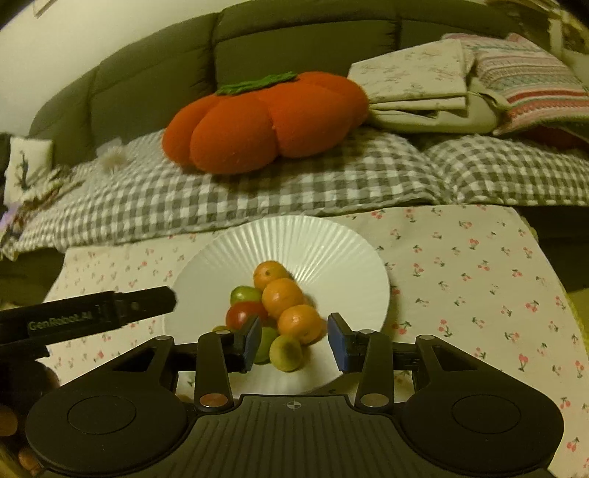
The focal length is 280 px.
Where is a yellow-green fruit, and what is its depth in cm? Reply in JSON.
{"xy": [285, 349], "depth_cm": 19.2}
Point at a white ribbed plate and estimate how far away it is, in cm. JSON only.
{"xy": [336, 267], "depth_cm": 27.3}
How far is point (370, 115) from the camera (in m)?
0.471
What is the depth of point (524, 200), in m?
0.315
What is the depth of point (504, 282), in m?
0.234
